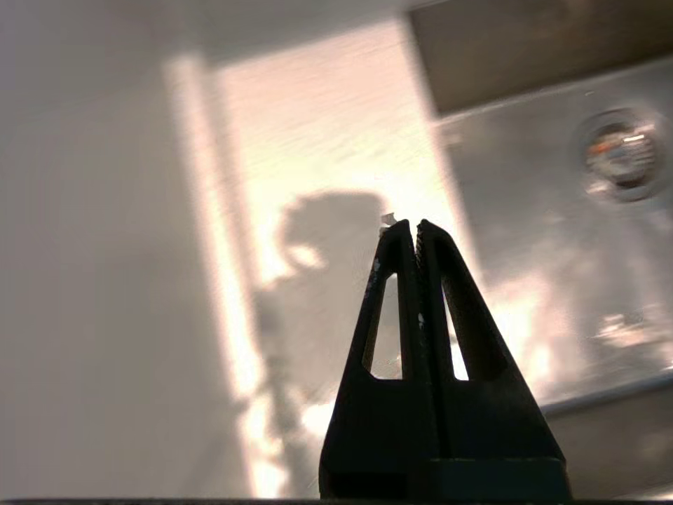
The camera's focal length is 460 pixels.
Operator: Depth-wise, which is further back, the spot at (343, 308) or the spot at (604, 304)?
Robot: spot at (604, 304)
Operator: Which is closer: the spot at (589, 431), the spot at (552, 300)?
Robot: spot at (589, 431)
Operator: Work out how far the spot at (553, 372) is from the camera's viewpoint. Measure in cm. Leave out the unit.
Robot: 50.6
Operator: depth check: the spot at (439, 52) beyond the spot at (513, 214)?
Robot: no
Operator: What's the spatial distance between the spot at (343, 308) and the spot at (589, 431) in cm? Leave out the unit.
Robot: 28.8
